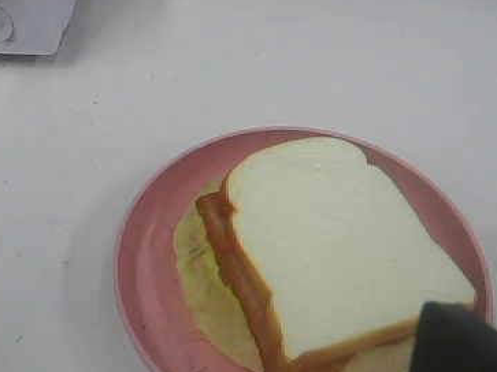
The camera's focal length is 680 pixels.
end effector tip to the round pink plate located at (152,283) distance = 28.5 cm.
gripper lateral delta to the sandwich located at (337,250) = Right by 7.8 cm.
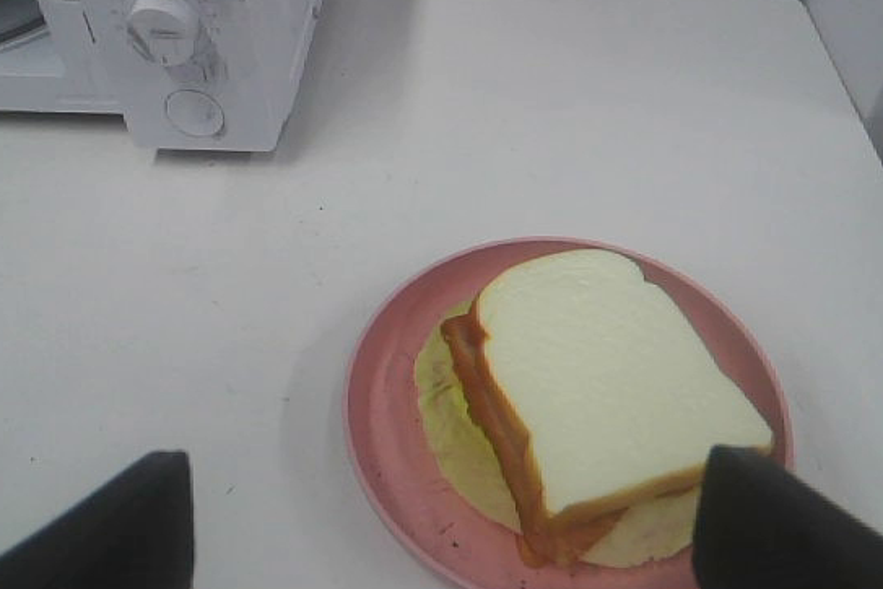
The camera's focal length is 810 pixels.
end effector tip to the pink plate located at (389,443) distance = 27.9 cm.
gripper lateral delta to the sandwich located at (608,394) = Right by 7.7 cm.
